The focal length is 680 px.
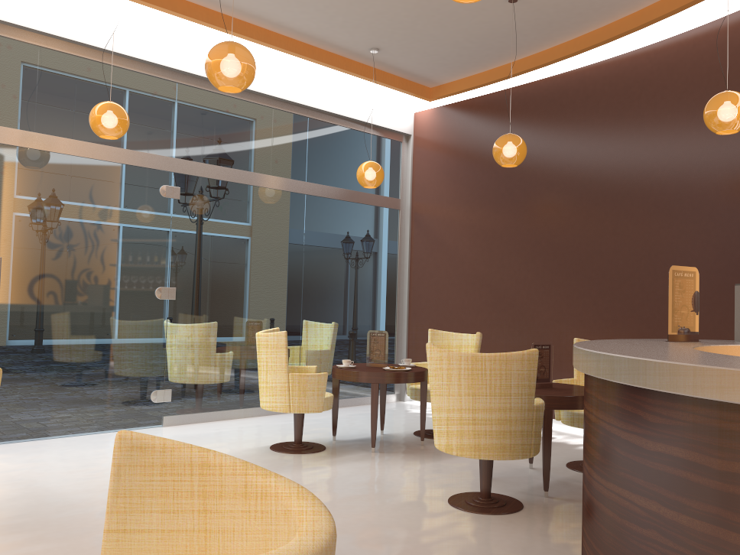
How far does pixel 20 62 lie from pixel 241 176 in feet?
7.53

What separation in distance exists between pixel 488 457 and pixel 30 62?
4.99m

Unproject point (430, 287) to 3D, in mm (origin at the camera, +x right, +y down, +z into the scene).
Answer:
(771, 131, 8589)

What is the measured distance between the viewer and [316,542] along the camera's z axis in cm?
73

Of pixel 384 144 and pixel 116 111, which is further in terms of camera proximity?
pixel 384 144

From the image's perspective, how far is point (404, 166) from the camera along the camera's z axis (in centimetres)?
895

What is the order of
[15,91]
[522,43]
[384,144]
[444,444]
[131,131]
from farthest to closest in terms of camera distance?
1. [384,144]
2. [522,43]
3. [131,131]
4. [15,91]
5. [444,444]

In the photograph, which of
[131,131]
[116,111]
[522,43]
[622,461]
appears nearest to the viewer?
[622,461]

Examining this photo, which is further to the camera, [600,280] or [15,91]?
[600,280]

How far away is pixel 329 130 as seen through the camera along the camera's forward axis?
26.5 ft

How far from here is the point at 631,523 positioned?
239 centimetres

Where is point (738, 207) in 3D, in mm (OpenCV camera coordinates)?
(3040, -577, 5547)

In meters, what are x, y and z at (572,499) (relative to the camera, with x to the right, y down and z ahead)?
(1.35, 1.47, 4.49)

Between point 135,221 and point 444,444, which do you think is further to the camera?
point 135,221

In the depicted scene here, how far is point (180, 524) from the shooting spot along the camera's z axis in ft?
3.75

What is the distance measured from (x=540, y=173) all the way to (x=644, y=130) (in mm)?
1274

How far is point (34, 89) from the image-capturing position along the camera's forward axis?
231 inches

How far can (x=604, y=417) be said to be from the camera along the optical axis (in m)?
2.62

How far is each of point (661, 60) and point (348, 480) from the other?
4739 mm

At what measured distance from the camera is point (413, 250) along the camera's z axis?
884 centimetres

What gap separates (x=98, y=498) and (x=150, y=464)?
11.4 feet

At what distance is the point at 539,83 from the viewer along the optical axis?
7496 millimetres

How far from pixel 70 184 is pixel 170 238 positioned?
104 centimetres
